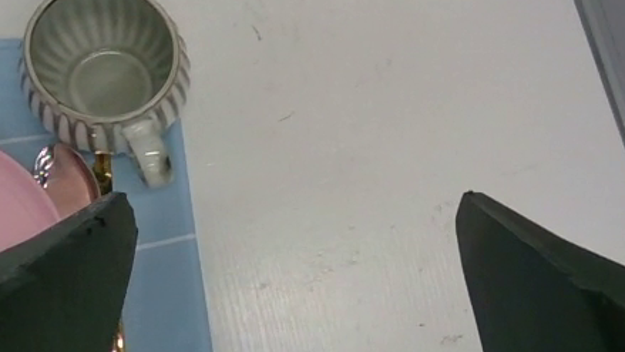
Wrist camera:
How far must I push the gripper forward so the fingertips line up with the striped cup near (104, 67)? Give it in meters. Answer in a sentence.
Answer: Along where the gripper points, the separation between its tips and the striped cup near (104, 67) is 0.219 m.
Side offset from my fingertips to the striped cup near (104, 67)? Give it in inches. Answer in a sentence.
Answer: The lateral offset of the striped cup near (104, 67) from the gripper fingertips is 5.3 in to the left.
